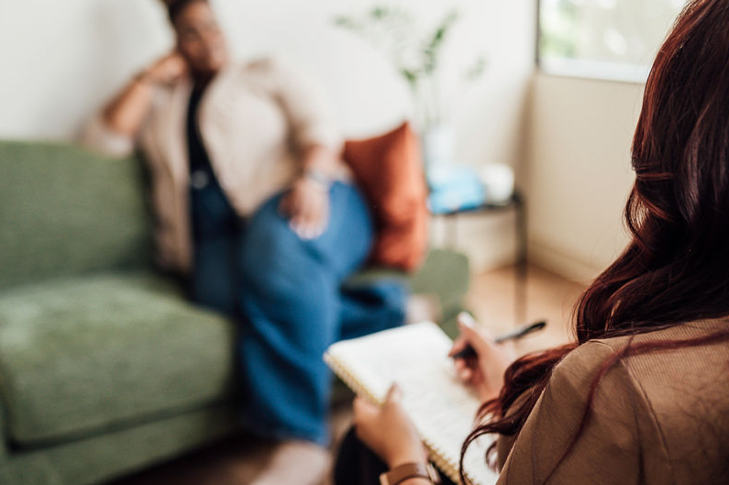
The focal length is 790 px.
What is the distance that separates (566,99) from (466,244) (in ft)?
2.33

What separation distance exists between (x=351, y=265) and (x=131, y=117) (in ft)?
2.64

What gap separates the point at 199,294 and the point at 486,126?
5.63 feet

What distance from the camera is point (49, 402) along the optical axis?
1.63 metres

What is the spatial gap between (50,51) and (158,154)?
1.57 feet

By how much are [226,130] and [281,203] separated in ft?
1.00

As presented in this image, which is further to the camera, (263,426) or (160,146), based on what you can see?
(160,146)

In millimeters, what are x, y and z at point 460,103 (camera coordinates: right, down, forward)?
(391, -567, 3231)

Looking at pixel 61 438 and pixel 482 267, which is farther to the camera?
pixel 482 267

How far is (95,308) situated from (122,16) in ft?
3.36

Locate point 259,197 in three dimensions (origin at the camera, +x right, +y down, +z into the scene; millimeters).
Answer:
(-294, -126, 2205)

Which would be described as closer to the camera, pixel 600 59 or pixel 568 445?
pixel 568 445

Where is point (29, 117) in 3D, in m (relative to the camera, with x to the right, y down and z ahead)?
(-1.02, -0.38, 2.34)

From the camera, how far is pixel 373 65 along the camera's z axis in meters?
2.98

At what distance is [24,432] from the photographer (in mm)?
1610

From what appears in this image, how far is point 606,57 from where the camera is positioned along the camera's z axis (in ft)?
10.6

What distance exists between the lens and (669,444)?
617 mm

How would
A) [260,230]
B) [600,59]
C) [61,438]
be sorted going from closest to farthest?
1. [61,438]
2. [260,230]
3. [600,59]

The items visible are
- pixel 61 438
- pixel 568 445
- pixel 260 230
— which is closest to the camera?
pixel 568 445

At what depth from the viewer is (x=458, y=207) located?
2.60 m

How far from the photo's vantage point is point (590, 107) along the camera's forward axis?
3040 millimetres

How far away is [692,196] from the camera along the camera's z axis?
0.67 m

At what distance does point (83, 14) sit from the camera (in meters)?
2.36
